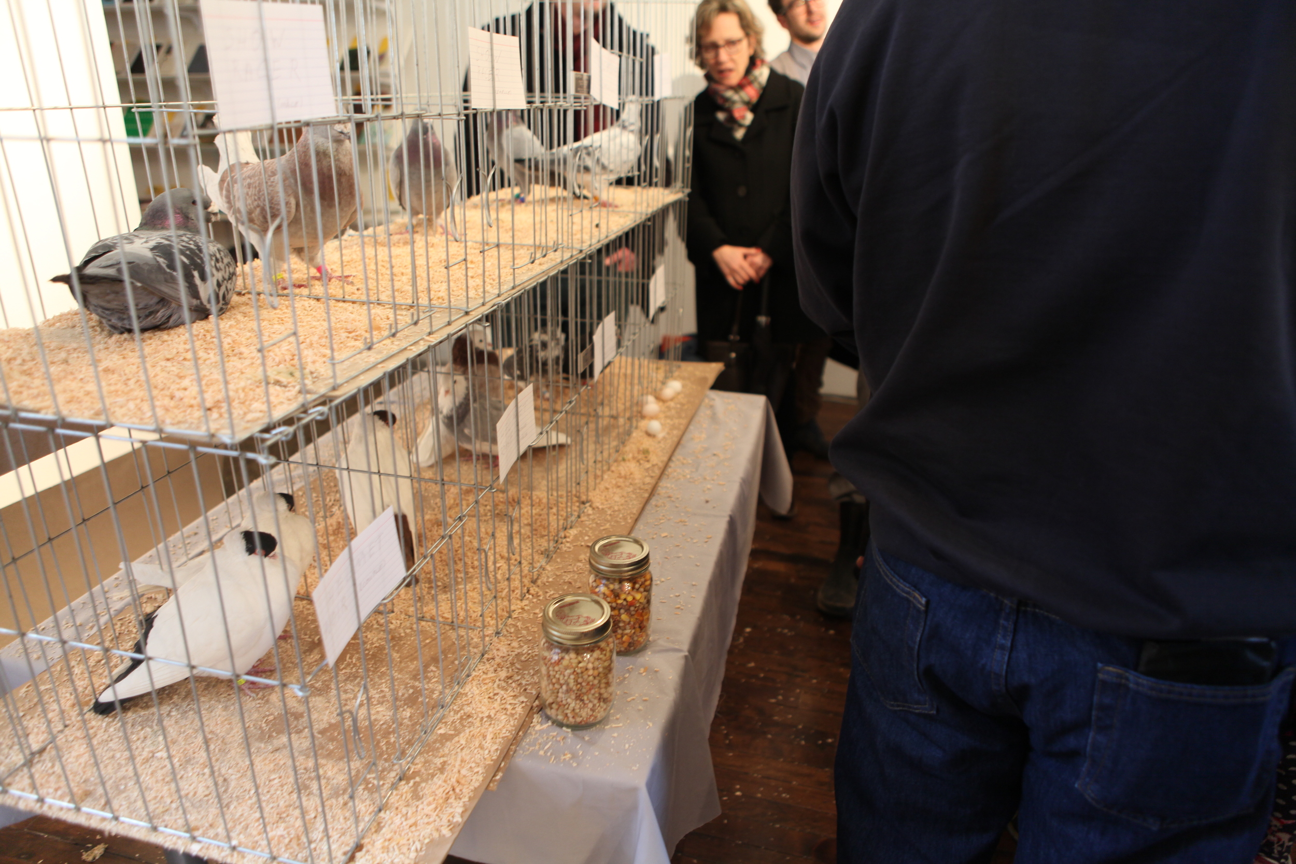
- the glass mason jar seen at (577, 660) camera range: 4ft
- farther one between the plaid scarf and the handwritten index card seen at (358, 582): The plaid scarf
- the glass mason jar seen at (577, 660) distance from the rubber boot seen at (845, 564): 3ft
